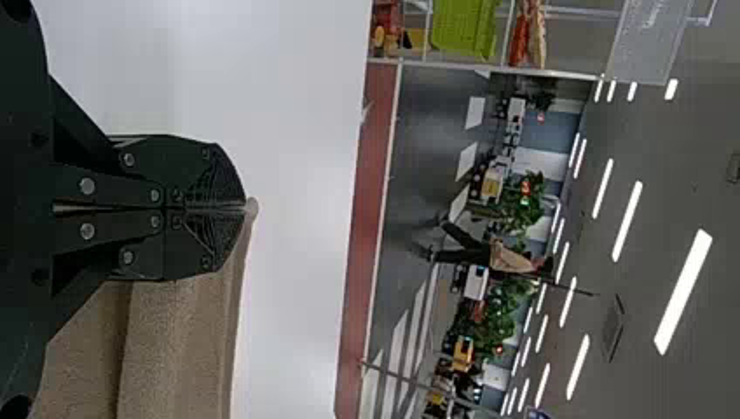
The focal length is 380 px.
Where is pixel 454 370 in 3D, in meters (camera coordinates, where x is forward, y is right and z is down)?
(9.272, 2.078, 4.019)

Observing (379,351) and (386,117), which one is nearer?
(386,117)

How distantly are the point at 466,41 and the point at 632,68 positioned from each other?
23.91 inches

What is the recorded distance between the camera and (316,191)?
536mm

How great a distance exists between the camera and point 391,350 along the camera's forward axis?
489.4 cm

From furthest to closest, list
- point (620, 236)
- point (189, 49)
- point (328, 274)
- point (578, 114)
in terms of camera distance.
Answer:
point (578, 114)
point (620, 236)
point (328, 274)
point (189, 49)

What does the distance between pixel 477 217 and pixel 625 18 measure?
26.121ft

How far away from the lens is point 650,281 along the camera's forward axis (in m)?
4.33

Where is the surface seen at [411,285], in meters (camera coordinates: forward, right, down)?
(5.096, 0.549, 1.045)

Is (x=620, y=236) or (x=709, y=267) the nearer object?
(x=709, y=267)

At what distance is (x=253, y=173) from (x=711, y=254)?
164.35 inches

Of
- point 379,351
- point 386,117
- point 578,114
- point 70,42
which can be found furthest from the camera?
point 578,114

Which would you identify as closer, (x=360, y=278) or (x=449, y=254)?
(x=360, y=278)

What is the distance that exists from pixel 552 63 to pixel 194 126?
2.21 m

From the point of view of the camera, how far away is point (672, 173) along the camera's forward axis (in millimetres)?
4431

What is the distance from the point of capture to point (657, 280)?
164.44 inches

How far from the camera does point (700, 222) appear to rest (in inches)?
137.89

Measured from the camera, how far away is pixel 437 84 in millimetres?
4218

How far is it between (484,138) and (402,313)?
560.8cm

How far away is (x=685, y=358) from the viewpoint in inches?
127.84

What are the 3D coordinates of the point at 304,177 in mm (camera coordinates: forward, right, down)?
(500, -87, -41)

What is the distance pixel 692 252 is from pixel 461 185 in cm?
416.7

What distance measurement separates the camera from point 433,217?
555.8 centimetres
